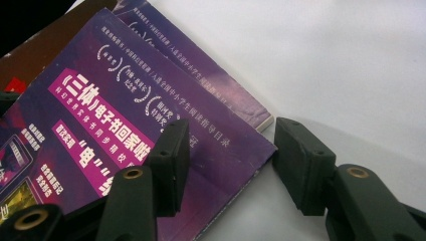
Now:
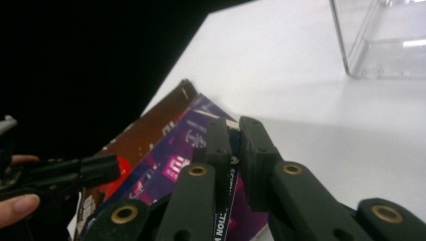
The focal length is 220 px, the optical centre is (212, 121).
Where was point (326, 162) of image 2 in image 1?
[297, 88]
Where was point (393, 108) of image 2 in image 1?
[408, 17]
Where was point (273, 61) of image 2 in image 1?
out of view
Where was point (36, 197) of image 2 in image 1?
out of view
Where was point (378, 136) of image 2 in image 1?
[379, 54]
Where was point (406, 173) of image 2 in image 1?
[414, 107]
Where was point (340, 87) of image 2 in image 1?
out of view
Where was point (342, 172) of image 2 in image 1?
[319, 103]
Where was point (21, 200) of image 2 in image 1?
out of view
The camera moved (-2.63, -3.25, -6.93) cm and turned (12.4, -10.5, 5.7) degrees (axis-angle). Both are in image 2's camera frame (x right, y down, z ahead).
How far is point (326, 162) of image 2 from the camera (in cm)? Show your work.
In image 1: (297, 88)
Lens distortion: small
Corrected for the turn = (297, 88) rotated by (-12.4, 10.5, -5.7) degrees = (344, 124)
Shift in y = 124 − 162 = -38 px
Pixels from centre = 124 − 121 = 3 px
Depth = (focal length × move down − pixels from centre × move ahead) ÷ shift = (220 × (-3.25) − 3 × (-6.93)) ÷ (-38) = (-715 − (-20.79)) ÷ (-38) = -694.21 ÷ (-38) = 18.3 cm
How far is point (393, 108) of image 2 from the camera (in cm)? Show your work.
In image 1: (408, 17)
Lens distortion: small
Corrected for the turn = (408, 17) rotated by (-12.4, 10.5, -5.7) degrees = (459, 34)
Shift in y = 34 − 108 = -74 px
Pixels from centre = 34 − 121 = -87 px
Depth = (focal length × move down − pixels from centre × move ahead) ÷ shift = (220 × (-3.25) − (-87) × (-6.93)) ÷ (-74) = (-715 − 602.91) ÷ (-74) = -1317.91 ÷ (-74) = 17.8 cm
